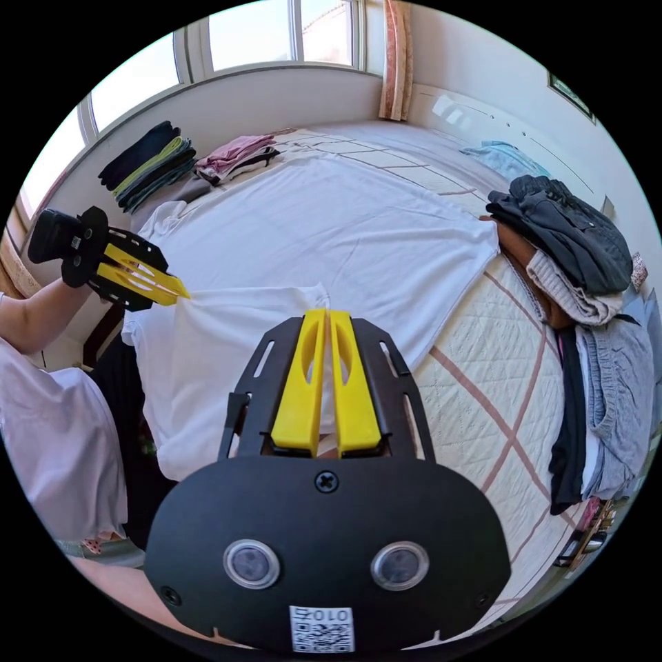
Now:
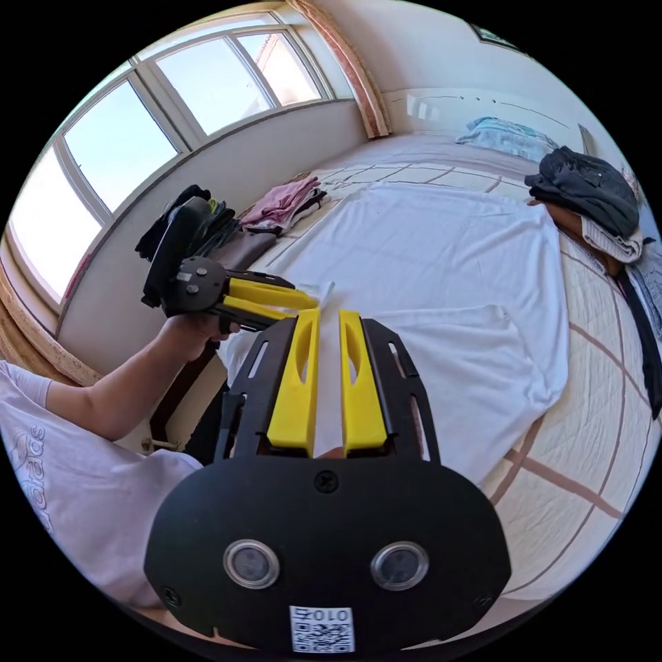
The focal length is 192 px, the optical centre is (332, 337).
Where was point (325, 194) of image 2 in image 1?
[278, 153]
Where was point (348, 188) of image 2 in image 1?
[305, 153]
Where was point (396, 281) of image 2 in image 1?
[256, 249]
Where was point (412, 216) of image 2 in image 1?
[328, 192]
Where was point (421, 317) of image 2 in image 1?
[251, 288]
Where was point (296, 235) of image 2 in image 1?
[227, 188]
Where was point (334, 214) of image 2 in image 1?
[270, 174]
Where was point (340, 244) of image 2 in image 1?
[246, 205]
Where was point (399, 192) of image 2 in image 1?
[344, 168]
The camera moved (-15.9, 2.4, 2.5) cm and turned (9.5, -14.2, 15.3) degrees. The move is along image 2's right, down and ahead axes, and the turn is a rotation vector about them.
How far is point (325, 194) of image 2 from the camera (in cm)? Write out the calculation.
In image 1: (278, 153)
Lens distortion: too large to triangulate
Estimated depth ≈ 51.9 cm
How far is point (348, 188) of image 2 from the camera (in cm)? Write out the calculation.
In image 1: (305, 153)
Lens distortion: too large to triangulate
Estimated depth ≈ 54.8 cm
